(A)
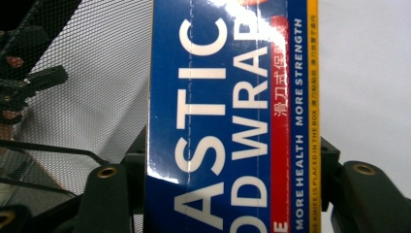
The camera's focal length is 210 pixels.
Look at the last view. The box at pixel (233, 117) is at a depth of 66 mm.
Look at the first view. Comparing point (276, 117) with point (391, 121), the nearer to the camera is point (276, 117).
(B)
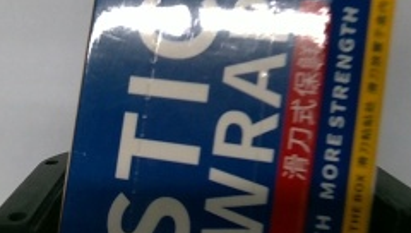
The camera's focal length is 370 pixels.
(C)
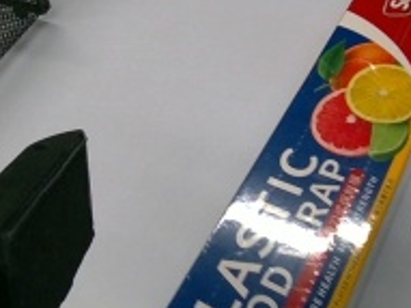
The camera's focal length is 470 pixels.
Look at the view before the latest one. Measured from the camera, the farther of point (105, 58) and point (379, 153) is point (379, 153).
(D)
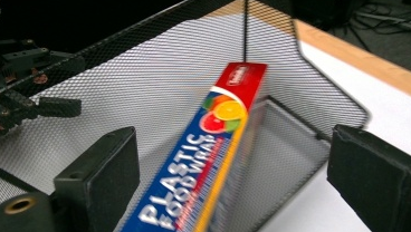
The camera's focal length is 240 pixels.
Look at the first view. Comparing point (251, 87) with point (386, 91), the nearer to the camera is point (251, 87).
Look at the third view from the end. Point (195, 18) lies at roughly 65 mm from the camera.
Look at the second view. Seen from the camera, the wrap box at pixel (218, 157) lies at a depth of 61 mm.
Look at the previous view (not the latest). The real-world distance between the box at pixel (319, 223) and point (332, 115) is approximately 47 mm.
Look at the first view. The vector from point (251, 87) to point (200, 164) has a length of 29 mm.
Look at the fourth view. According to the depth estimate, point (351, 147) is 83 mm from the camera.
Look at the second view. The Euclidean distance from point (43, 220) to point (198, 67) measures 38 mm.
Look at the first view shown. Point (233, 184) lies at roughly 65 mm from the camera.
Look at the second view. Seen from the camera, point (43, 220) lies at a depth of 62 mm.
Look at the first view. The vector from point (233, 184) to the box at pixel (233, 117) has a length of 21 mm.
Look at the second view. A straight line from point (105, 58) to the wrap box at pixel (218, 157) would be 26 mm long.
